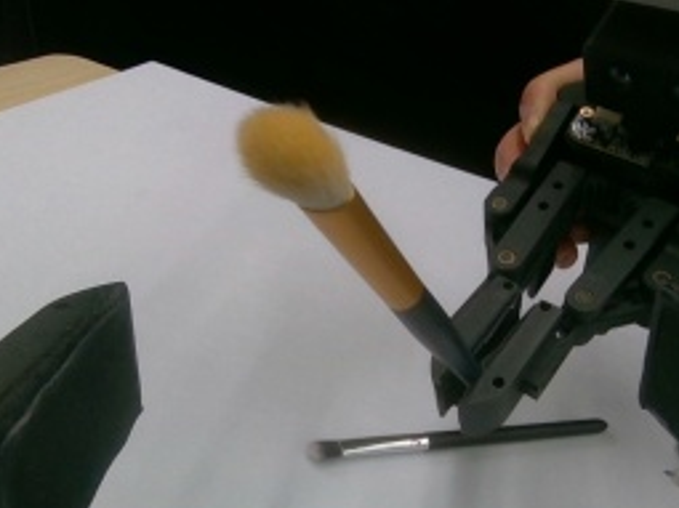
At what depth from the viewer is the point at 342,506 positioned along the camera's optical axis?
0.219 m

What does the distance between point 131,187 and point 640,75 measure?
11.80 inches

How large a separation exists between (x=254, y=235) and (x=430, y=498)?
19.1cm

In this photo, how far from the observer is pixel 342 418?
25.6cm

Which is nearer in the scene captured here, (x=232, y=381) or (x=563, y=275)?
(x=232, y=381)

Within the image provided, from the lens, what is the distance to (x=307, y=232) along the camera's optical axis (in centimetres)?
37.6

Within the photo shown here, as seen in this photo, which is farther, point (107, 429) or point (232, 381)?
point (232, 381)

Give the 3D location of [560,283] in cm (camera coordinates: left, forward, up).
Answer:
(-13.6, 35.8, -1.8)

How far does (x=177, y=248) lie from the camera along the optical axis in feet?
1.082

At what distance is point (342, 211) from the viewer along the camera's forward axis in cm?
7.2

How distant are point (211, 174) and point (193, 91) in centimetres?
15.5

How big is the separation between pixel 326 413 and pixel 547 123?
150 millimetres

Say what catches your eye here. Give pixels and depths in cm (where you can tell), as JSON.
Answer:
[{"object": "thin dark brush", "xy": [461, 440]}, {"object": "large brush", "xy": [355, 224], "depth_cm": 7.6}]

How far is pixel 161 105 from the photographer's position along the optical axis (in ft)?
1.605

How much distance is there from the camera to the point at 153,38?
4.126ft

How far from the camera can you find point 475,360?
0.486 feet

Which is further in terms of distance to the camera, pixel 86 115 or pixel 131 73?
pixel 131 73

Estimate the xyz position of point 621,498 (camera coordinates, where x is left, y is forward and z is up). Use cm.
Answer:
(-12.7, 25.6, -11.0)
